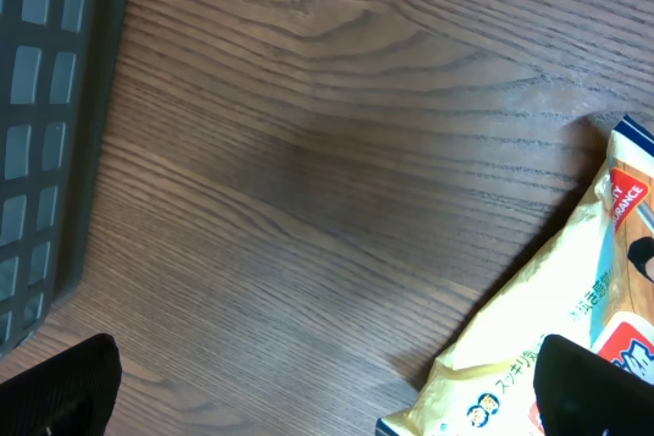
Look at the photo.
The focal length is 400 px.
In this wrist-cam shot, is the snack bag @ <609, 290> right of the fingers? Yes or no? yes
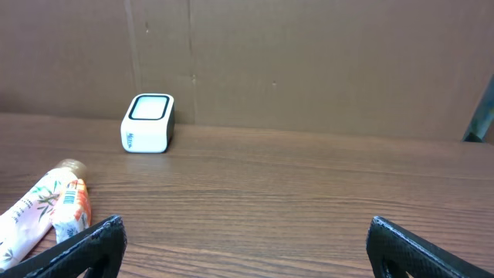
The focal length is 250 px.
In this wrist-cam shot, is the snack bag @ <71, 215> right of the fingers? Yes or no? no
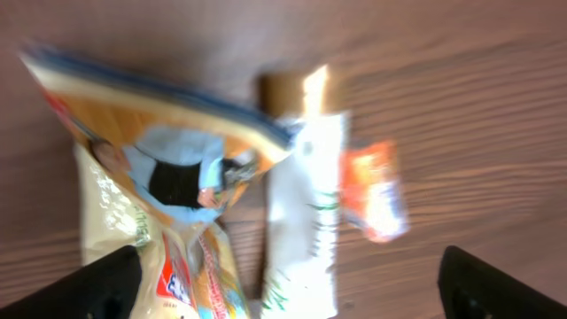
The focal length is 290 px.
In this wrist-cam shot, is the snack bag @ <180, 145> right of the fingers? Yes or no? no
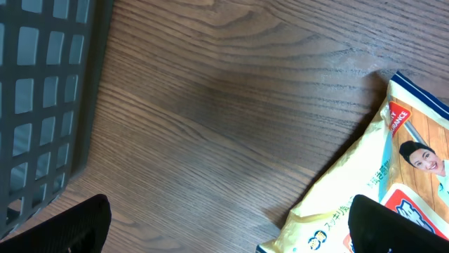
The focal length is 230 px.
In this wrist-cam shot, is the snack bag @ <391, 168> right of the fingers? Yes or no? yes
